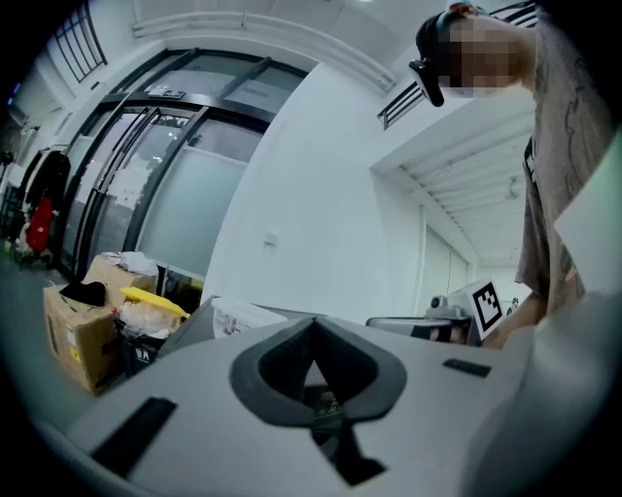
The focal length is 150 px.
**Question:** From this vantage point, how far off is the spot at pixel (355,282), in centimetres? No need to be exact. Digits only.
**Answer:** 133

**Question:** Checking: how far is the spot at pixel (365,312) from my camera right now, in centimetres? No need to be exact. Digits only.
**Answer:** 136

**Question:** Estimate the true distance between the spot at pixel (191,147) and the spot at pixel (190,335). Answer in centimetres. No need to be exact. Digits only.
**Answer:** 190

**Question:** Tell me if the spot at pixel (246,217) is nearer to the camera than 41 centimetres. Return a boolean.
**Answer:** False

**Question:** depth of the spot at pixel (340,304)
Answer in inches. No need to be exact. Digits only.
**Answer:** 49

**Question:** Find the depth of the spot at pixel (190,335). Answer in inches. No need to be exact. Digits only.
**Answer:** 10

